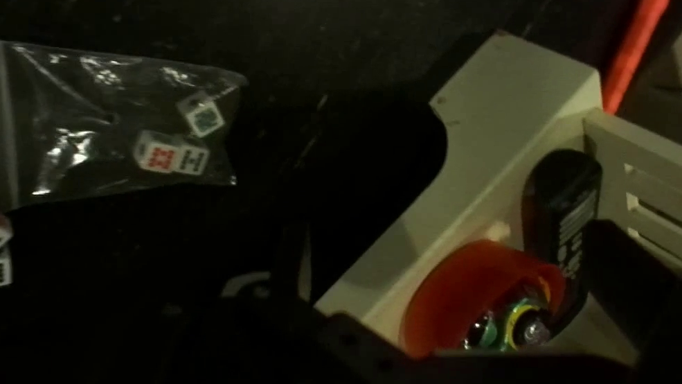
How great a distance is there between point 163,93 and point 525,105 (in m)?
0.227

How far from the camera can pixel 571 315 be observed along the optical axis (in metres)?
0.468

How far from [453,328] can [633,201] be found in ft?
0.521

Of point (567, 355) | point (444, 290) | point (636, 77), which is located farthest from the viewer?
point (636, 77)

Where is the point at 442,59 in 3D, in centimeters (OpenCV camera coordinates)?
(7.4, -9.6, 36.5)

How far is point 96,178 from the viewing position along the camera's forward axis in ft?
0.852

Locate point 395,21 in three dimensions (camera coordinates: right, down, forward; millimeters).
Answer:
(35, -109, 322)

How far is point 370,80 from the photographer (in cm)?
33.5

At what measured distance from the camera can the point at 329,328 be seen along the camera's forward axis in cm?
9.5

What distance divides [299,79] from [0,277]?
0.618 feet

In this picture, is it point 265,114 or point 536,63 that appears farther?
point 536,63

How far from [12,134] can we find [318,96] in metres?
0.162

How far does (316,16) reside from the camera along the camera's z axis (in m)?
0.287

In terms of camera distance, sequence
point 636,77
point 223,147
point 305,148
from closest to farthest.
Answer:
point 223,147, point 305,148, point 636,77

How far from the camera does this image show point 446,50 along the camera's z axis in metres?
0.361

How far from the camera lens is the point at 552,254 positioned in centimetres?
35.2

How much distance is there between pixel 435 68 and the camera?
0.366 m

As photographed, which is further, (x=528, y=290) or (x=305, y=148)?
(x=305, y=148)

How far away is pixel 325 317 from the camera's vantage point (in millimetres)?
100

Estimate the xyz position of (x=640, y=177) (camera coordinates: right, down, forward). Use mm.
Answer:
(193, -10, 322)

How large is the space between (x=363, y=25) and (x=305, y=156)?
0.303ft

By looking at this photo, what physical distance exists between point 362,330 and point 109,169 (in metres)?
0.208

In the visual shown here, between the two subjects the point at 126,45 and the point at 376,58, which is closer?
the point at 126,45
